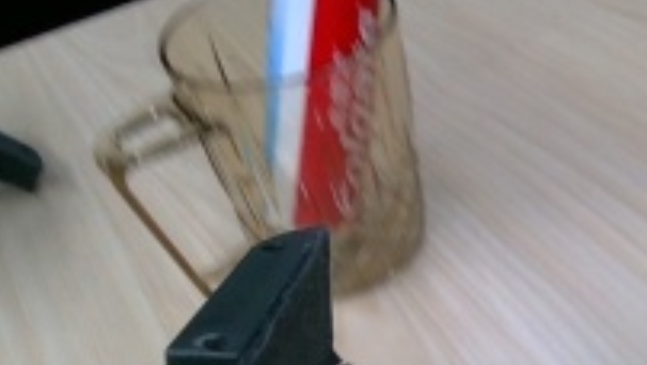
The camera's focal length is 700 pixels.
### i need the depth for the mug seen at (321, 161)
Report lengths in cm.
22.6 centimetres.

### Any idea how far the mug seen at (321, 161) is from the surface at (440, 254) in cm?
8.1 centimetres.

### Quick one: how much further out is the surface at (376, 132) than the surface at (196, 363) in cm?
16.1 centimetres.

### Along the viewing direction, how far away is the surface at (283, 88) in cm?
20.7 centimetres.

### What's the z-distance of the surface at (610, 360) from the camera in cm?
22.5 centimetres.

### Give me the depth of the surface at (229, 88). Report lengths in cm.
21.0 centimetres.

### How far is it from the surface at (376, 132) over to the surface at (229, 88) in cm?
4.9 centimetres.

